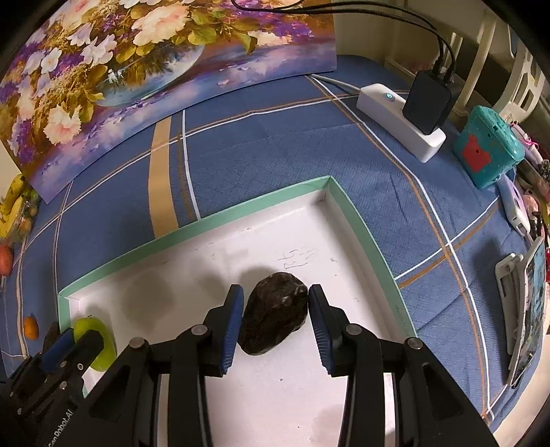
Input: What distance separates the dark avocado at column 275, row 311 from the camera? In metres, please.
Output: 0.11 m
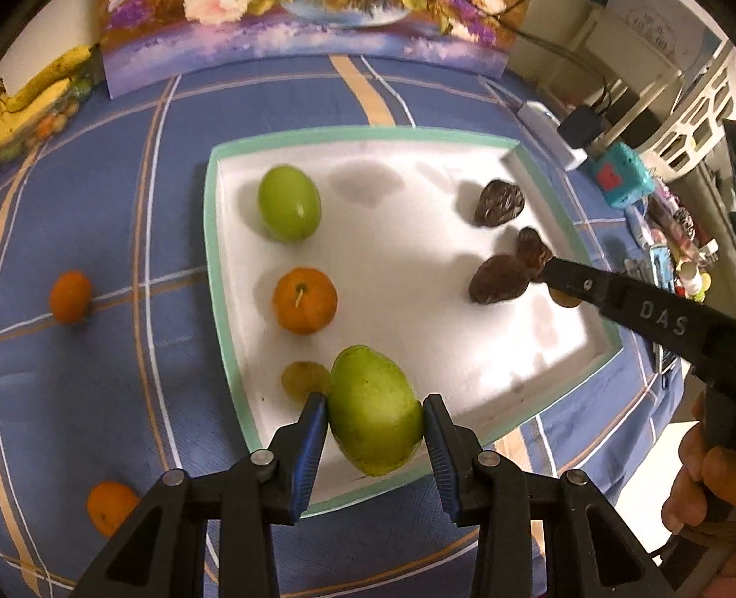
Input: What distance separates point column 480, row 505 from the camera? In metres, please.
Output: 0.06 m
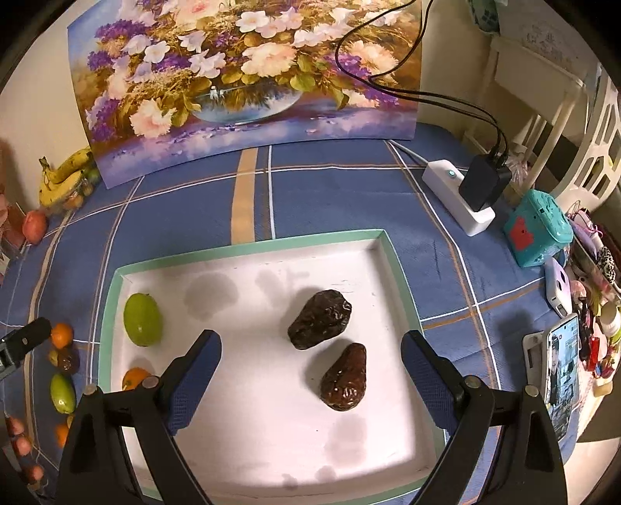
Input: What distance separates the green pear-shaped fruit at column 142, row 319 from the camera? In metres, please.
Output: 0.17 m
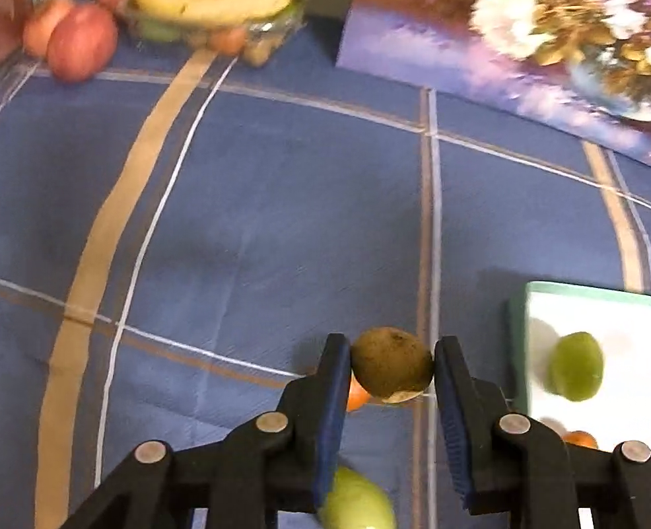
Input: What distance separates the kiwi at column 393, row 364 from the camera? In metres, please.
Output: 0.12 m
